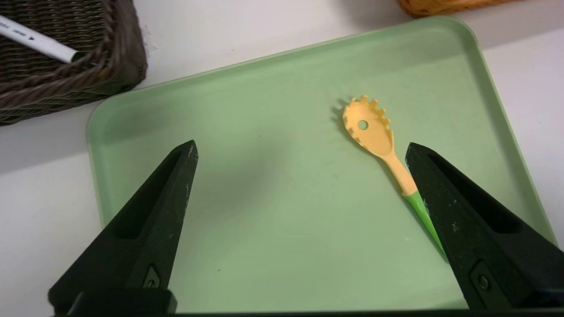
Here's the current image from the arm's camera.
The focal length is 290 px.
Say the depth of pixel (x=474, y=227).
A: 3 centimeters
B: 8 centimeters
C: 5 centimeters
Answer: B: 8 centimeters
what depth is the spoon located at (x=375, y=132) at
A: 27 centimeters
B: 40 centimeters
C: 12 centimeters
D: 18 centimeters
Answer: A: 27 centimeters
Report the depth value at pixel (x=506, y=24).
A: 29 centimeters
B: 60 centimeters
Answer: A: 29 centimeters
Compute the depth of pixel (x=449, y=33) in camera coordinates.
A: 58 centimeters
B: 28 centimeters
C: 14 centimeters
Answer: B: 28 centimeters
